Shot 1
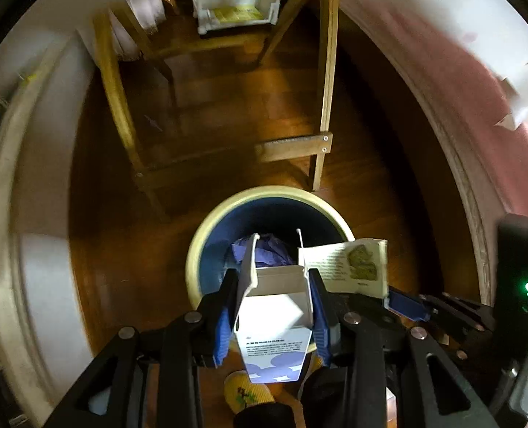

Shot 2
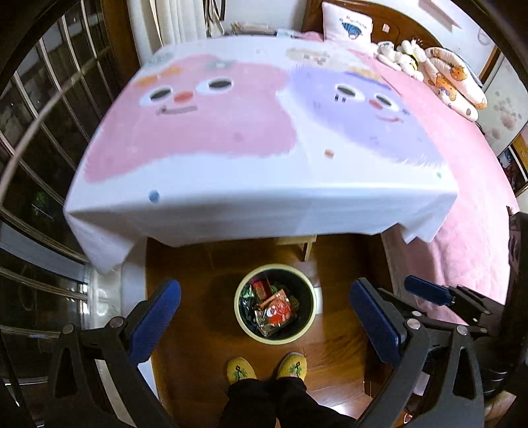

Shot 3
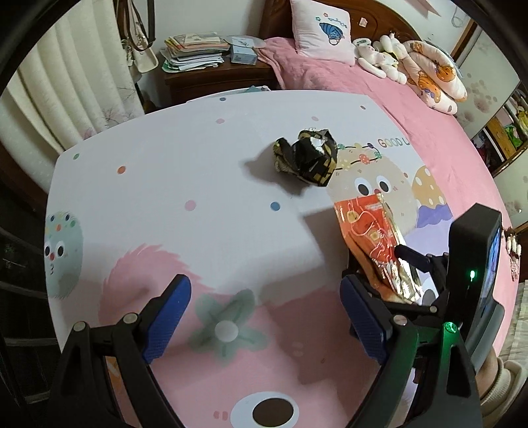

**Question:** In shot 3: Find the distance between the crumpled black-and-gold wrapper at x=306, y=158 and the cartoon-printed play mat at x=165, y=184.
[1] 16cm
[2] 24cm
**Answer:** 1

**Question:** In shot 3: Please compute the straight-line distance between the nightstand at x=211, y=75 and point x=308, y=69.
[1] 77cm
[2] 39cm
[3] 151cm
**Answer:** 2

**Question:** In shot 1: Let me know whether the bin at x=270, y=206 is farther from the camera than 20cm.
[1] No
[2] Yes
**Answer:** 2

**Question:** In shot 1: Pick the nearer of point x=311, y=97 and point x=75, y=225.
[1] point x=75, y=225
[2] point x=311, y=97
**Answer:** 1

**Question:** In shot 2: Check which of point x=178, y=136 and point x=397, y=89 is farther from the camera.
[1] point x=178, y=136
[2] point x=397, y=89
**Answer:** 2

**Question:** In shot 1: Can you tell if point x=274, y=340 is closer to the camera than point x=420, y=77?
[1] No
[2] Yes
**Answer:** 2

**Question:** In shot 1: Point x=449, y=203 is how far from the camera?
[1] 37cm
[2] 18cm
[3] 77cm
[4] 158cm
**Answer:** 1

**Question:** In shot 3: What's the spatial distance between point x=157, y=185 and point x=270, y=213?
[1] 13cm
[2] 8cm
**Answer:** 1

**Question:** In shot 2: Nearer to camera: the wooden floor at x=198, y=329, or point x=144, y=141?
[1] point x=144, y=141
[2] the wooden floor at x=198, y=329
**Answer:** 1

